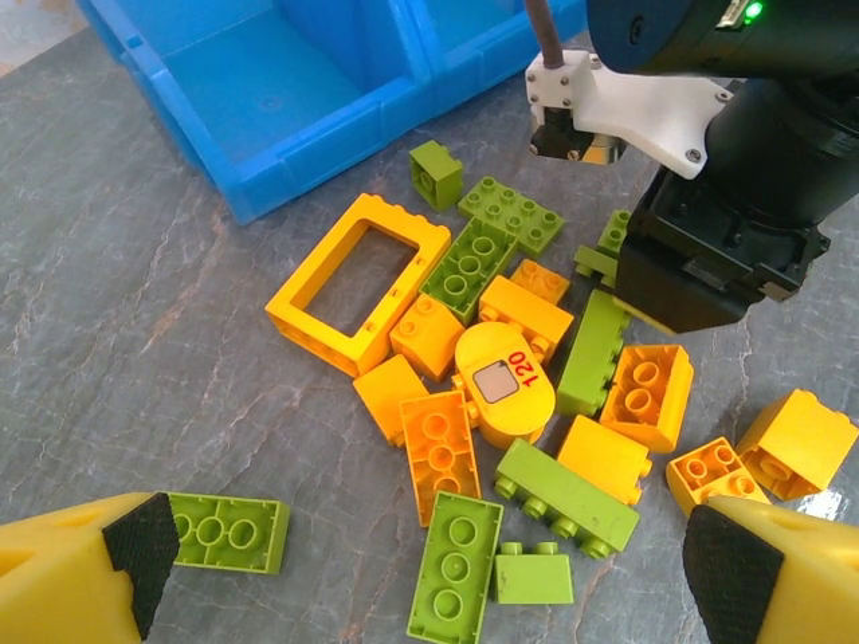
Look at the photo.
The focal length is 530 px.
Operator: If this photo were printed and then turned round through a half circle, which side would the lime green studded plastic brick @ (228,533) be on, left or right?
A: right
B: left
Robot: A
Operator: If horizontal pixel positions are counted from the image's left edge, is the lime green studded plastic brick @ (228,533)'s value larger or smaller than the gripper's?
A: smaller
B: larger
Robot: A
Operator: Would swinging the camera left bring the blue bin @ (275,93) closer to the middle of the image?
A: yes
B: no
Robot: A
